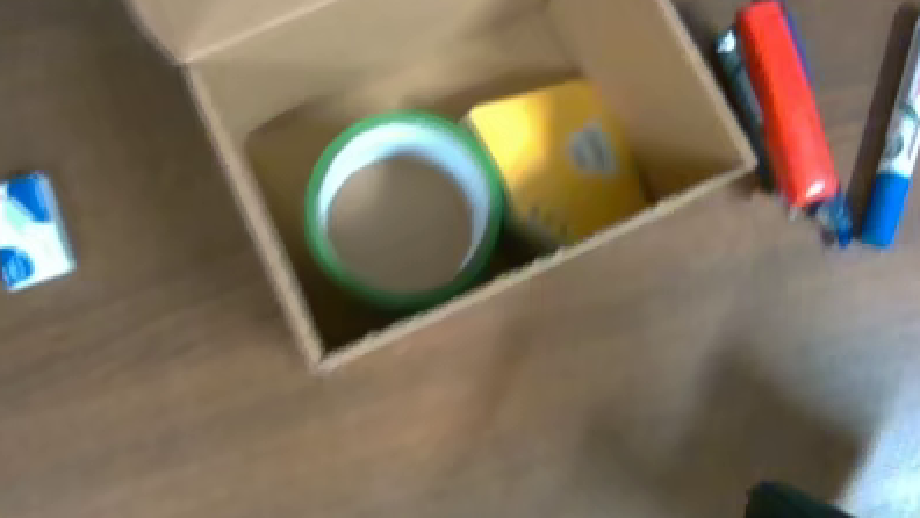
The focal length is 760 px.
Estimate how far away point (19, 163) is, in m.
0.399
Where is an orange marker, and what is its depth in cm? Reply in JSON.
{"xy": [800, 152], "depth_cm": 36.6}
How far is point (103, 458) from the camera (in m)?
0.374
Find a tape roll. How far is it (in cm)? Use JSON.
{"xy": [407, 135], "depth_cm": 36.4}
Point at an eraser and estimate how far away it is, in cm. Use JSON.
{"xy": [15, 203], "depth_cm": 37.9}
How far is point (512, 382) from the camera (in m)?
0.381
